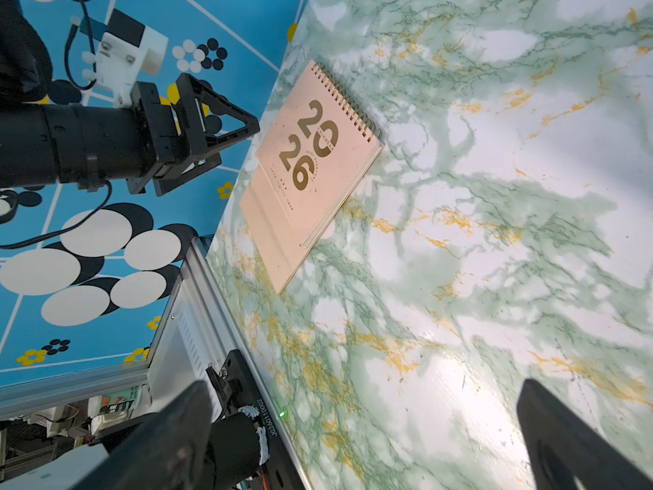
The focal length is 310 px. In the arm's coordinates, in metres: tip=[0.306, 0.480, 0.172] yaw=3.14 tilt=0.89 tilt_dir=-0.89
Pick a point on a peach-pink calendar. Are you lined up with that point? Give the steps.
Peach-pink calendar: at (311, 161)
Going straight down, the gripper lands at: (498, 335)
Gap right in the picture ≈ -0.174 m
Gap up in the picture ≈ 0.152 m
Picture right, in the arm's axes = (cos(yaw), sin(yaw)) = (cos(3.14), sin(3.14)) = (-1.000, 0.002)
Picture up, in the arm's axes = (-sin(yaw), cos(yaw)) = (-0.002, -1.000)
Move = gap right × picture right + gap up × picture up = -0.174 × (-1.000, 0.002) + 0.152 × (-0.002, -1.000) = (0.174, -0.152) m
Goal = tip + move = (0.306, 0.480) + (0.174, -0.152) = (0.480, 0.328) m
Length of the move = √(0.174² + (-0.152)²) = 0.231 m
Lined up (within 0.02 m)? 0.231 ≥ 0.02, so no
